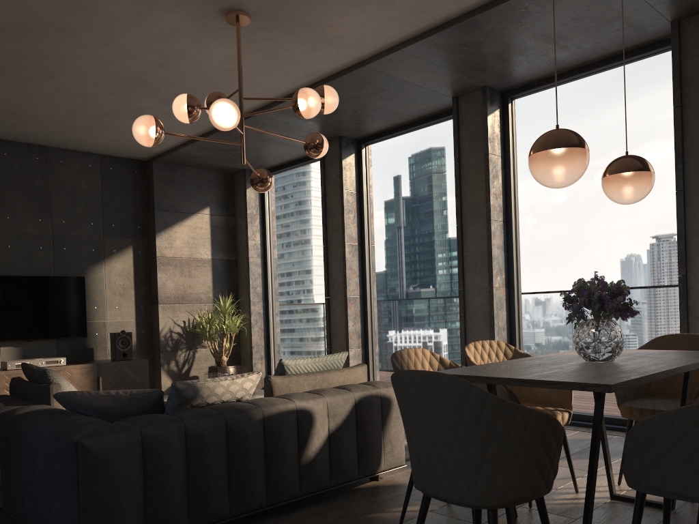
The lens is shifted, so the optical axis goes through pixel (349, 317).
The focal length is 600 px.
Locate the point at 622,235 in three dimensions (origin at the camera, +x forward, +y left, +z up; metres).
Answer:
(4.86, -2.20, 0.66)

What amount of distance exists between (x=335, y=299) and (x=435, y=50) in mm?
3112

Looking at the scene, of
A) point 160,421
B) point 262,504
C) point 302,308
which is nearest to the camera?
point 160,421

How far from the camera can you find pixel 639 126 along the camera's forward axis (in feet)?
15.5

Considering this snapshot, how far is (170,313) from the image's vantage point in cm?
773

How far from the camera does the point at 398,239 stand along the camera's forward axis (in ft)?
21.6

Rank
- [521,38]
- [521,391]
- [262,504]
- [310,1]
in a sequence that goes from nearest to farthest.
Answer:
[262,504], [521,391], [310,1], [521,38]

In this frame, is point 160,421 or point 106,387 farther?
point 106,387

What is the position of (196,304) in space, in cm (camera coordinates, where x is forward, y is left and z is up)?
(799, 202, 17)

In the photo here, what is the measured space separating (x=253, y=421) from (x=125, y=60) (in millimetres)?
3334

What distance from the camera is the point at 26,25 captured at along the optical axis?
4.10 metres

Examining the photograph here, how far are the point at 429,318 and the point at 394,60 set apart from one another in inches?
103

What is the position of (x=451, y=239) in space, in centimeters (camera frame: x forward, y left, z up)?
(609, -103, 79)

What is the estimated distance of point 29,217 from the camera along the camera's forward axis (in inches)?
267

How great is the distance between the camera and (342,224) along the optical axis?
6.81 m

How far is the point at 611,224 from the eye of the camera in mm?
4919

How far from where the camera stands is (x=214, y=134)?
6562 millimetres

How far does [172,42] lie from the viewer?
4.43 m

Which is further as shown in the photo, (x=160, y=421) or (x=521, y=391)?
(x=521, y=391)

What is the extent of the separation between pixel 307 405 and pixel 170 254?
5.17 metres

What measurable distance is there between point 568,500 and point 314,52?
12.0 ft

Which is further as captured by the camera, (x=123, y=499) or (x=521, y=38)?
(x=521, y=38)

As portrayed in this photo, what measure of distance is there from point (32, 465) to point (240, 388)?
100 cm
